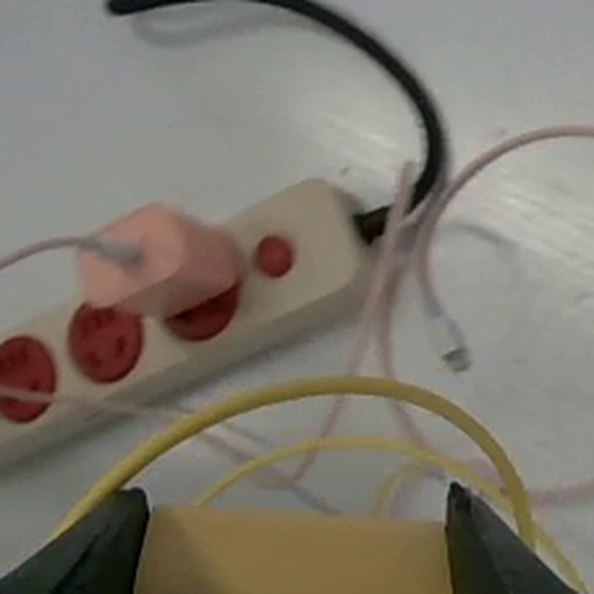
**Question:** If the fingers spread to 100 millimetres, is the pink plug too wide for them? Answer in JSON.
**Answer:** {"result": false}

**Question:** where is the free red socket at pixel column 105, row 338 relative to the pink plug at pixel column 181, row 268 in camera left/right, up/down, forward/back terms? (in mm) Use signs: + is right and up and forward. Answer in JSON.
**Answer:** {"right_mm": -39, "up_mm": -21, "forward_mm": 59}

